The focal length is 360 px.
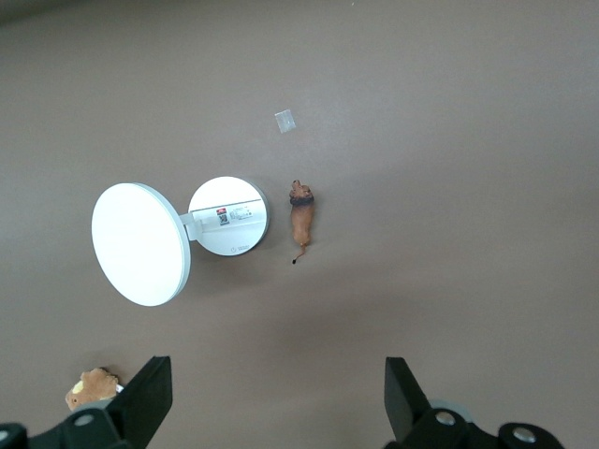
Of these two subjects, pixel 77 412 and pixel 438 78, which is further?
pixel 438 78

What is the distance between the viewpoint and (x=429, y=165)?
54.3 centimetres

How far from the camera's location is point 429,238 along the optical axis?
55.6 centimetres

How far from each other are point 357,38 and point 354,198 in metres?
0.234

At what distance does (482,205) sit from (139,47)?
0.571 meters

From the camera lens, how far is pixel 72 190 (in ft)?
1.888

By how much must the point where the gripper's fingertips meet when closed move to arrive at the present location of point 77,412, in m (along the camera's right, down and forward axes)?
(-0.057, -0.007, -0.056)

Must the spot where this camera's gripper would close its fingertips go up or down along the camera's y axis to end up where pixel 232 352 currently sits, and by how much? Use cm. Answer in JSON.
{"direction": "down", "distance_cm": 14.0}

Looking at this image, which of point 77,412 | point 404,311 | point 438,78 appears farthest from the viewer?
point 404,311

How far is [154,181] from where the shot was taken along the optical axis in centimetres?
56.7

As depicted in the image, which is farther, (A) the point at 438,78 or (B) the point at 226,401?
(B) the point at 226,401

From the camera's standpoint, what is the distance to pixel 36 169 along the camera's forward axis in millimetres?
575

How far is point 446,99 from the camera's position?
531 millimetres

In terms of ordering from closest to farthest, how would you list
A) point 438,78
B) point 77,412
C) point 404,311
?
1. point 77,412
2. point 438,78
3. point 404,311

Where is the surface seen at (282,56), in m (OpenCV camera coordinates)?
(-0.030, -0.255, 0.536)

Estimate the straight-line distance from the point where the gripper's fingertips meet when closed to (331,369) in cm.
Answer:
45.8

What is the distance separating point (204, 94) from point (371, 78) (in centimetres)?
25.1

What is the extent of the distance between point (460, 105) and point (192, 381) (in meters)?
0.608

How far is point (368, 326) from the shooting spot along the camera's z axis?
1.890ft

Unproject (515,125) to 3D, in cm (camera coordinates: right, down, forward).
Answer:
(31.4, -15.2, 53.1)

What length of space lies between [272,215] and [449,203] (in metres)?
0.270

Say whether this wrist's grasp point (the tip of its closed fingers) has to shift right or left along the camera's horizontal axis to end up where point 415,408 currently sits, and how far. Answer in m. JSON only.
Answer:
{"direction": "right", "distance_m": 0.046}

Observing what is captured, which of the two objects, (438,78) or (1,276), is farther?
(1,276)

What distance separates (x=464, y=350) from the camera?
0.572 meters

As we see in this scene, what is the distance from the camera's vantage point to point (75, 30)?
21.54 inches

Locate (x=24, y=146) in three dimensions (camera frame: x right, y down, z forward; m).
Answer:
(-0.442, -0.131, 0.572)

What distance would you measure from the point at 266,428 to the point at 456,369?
1.075 feet
